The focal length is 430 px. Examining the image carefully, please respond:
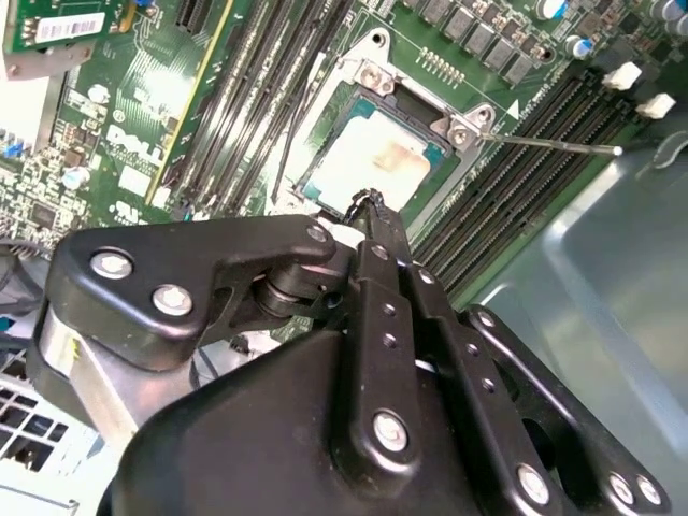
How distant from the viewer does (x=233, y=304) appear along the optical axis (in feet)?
0.34

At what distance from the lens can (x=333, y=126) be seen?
0.624 feet

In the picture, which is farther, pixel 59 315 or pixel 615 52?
pixel 615 52

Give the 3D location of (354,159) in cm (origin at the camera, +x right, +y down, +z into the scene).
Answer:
(0.5, -4.2, 19.1)

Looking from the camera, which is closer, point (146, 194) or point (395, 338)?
point (395, 338)

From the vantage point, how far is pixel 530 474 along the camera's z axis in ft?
0.23

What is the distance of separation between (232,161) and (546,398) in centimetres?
15.9

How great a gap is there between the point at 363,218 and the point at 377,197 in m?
0.01

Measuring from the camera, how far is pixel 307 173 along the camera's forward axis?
20.1 centimetres

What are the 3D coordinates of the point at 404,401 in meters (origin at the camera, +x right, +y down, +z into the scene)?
(0.010, 0.025, 0.071)

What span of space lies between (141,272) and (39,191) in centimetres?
18.8

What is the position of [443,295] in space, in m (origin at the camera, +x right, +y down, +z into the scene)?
(0.030, 0.012, 0.127)

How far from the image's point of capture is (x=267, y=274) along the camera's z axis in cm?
11.1

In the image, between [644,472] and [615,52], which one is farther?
[615,52]

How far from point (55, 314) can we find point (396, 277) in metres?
0.08

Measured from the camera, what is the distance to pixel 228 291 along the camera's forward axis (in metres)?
0.10

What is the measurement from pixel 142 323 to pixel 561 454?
9.5 centimetres

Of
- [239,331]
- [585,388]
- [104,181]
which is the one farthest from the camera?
[104,181]

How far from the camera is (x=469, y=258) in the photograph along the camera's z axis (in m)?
0.22

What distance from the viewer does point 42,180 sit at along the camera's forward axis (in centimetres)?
21.1

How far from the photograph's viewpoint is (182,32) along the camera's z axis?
173mm

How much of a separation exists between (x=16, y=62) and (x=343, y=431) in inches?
5.45

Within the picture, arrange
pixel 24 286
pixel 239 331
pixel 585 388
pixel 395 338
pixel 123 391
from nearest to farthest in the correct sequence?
pixel 123 391
pixel 395 338
pixel 239 331
pixel 585 388
pixel 24 286
